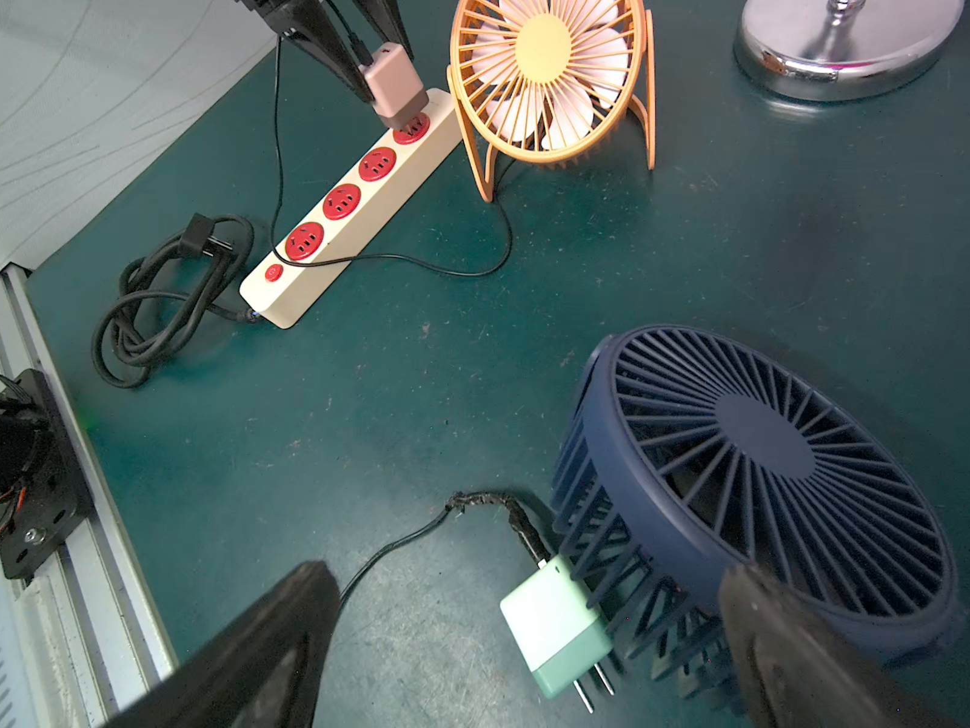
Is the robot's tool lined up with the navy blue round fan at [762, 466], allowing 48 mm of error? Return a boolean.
False
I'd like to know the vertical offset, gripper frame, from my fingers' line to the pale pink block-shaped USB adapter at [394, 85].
Up by 123 mm
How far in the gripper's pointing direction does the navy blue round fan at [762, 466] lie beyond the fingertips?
51 mm
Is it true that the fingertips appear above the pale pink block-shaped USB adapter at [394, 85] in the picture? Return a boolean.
False
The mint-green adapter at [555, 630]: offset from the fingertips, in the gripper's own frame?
Right by 17 mm, then down by 114 mm, then forward by 61 mm
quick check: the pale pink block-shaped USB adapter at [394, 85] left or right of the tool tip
Left
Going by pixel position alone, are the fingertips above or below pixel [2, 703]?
Above
